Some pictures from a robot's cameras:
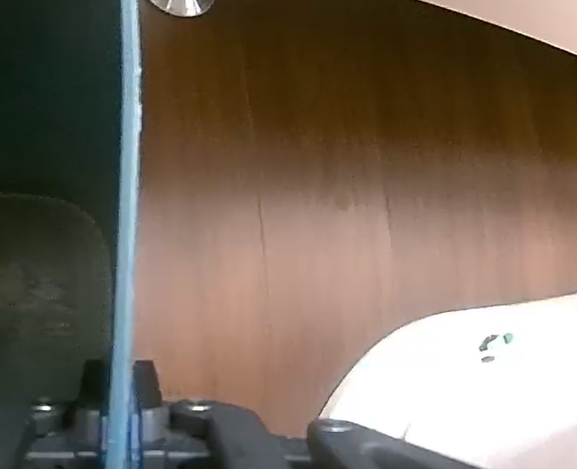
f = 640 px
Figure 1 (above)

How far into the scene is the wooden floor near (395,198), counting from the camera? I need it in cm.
The depth at the wooden floor near (395,198) is 64 cm.
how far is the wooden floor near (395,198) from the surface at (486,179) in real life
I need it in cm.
The straight-line distance between the surface at (486,179) and the wooden floor near (395,198) is 16 cm.
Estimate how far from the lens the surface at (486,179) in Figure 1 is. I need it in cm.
The depth of the surface at (486,179) in Figure 1 is 73 cm.
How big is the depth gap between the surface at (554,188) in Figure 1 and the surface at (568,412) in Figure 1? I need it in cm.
The surface at (554,188) in Figure 1 is more remote from the camera than the surface at (568,412) in Figure 1 by 39 cm.
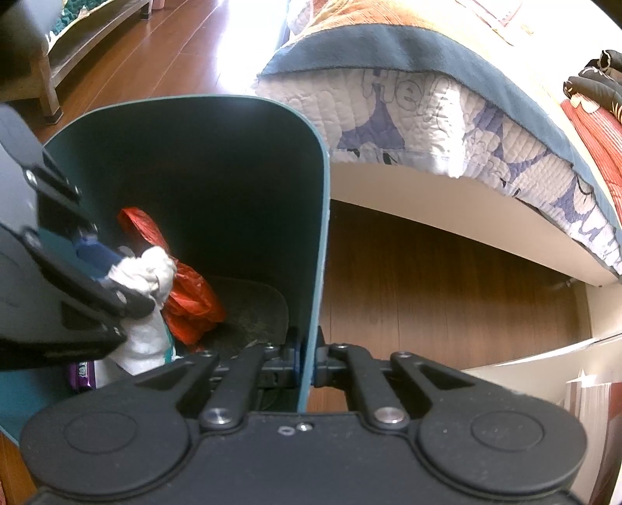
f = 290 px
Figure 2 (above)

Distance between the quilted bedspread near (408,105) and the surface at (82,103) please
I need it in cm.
The surface at (82,103) lies at a distance from the quilted bedspread near (408,105) of about 70 cm.
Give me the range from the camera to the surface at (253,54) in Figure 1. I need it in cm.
Relative to the camera, the surface at (253,54) in Figure 1 sits at a depth of 57 cm.
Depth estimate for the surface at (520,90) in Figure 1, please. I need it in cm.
The depth of the surface at (520,90) in Figure 1 is 81 cm.
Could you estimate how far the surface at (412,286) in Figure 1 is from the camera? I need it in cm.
From the lens, the surface at (412,286) in Figure 1 is about 63 cm away.
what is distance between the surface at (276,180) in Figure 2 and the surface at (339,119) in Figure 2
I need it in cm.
The segment joining the surface at (276,180) in Figure 2 and the surface at (339,119) in Figure 2 has a length of 9 cm.
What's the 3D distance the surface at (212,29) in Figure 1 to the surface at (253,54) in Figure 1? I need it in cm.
The surface at (212,29) in Figure 1 and the surface at (253,54) in Figure 1 sit about 4 cm from each other.
